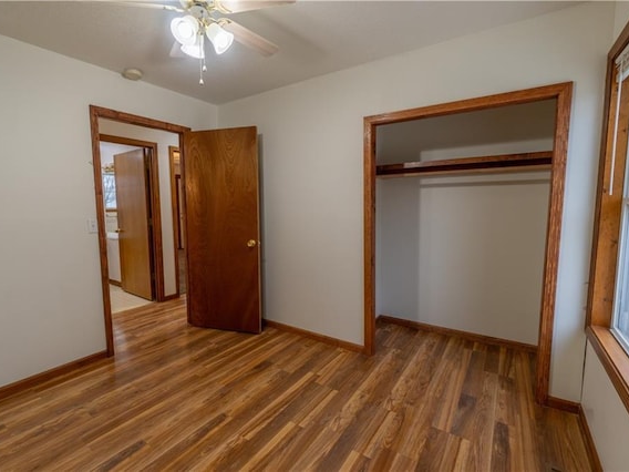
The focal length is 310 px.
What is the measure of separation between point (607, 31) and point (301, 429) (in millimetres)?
2832

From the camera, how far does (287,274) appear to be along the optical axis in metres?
3.17

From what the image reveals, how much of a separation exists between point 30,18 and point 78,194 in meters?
1.15

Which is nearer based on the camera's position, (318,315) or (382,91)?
(382,91)

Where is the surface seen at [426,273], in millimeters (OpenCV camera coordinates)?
(1141, 379, 3171)

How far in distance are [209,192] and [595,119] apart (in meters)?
3.01

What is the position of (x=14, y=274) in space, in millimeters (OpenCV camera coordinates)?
(-2092, 267, 2073)

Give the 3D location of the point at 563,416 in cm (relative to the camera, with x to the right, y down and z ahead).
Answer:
(151, 110, 192)

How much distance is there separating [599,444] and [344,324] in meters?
1.71

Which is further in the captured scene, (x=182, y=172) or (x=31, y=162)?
(x=182, y=172)

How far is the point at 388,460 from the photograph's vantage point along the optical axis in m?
1.59

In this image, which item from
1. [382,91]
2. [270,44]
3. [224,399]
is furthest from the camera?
[382,91]

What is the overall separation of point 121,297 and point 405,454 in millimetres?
4292

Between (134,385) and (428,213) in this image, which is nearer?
(134,385)

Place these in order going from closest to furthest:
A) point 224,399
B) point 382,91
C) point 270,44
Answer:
point 270,44
point 224,399
point 382,91

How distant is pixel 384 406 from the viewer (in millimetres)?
2026

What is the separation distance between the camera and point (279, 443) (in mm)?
1690

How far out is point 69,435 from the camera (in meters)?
1.72

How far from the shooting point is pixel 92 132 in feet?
7.94

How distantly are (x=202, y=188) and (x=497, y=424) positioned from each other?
121 inches

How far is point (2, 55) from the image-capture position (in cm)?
197

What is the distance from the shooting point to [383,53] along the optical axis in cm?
236

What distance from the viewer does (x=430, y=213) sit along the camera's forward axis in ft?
10.1
